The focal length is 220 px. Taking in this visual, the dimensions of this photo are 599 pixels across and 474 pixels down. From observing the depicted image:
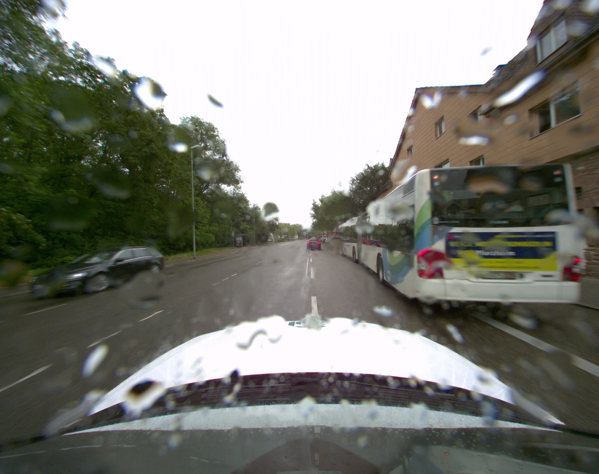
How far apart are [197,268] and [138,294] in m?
5.46

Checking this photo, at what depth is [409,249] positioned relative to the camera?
449cm

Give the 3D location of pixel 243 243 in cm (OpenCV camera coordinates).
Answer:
(-1442, 179, 5416)

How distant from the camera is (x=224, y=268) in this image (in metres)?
11.3

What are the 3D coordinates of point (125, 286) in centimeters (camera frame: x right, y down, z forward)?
(-585, 166, 737)

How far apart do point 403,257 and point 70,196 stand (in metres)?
17.1

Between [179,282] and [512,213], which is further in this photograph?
[179,282]

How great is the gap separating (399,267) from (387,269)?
1052 mm

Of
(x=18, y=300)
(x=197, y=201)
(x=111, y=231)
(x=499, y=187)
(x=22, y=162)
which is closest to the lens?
(x=499, y=187)

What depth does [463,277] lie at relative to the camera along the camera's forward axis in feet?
12.7

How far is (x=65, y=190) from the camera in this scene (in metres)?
13.5

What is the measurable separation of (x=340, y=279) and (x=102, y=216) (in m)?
16.8

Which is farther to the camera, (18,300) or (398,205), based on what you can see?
(18,300)

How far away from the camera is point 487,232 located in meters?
3.80

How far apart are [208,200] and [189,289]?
37288 mm

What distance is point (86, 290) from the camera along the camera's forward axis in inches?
291

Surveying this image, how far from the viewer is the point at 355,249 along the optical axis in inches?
529

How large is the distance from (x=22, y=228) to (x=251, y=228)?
50.1m

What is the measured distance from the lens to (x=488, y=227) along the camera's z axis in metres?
3.82

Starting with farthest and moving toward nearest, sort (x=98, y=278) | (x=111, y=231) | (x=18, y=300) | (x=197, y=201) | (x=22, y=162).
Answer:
(x=197, y=201) → (x=111, y=231) → (x=22, y=162) → (x=98, y=278) → (x=18, y=300)

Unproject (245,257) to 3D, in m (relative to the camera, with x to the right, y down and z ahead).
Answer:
(-4.81, 1.78, 18.52)

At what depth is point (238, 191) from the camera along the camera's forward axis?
43.6 m
